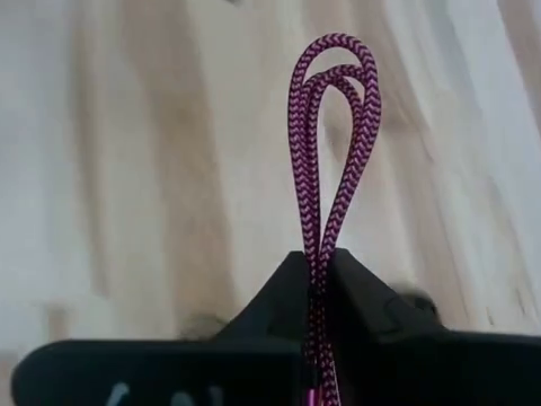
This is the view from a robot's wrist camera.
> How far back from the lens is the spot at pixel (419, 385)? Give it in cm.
I'd estimate 4.9 centimetres.
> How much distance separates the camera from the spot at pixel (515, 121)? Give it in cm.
Somewhere near 29.1 centimetres.
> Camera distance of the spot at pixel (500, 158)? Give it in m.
It's roughly 0.284 metres from the lens.
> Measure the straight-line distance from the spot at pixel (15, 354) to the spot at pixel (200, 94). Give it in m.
0.230 metres or so.
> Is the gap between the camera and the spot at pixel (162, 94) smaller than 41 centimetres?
yes
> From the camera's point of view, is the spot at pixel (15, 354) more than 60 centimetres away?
no
